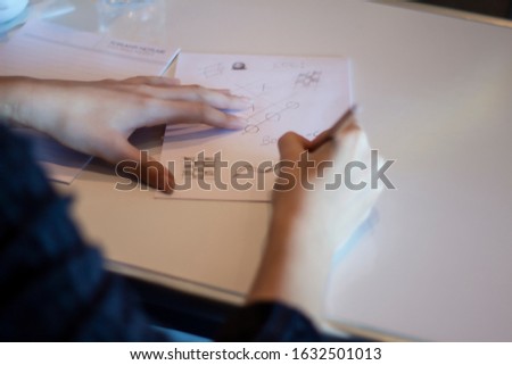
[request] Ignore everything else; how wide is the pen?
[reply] Approximately 0.8 centimetres.
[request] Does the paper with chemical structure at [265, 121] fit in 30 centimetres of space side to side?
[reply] Yep.
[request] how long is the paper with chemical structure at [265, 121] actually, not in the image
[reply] Approximately 22.7 centimetres.
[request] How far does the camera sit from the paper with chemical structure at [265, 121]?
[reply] Approximately 75.4 centimetres.
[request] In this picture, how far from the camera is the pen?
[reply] Approximately 66.9 centimetres.
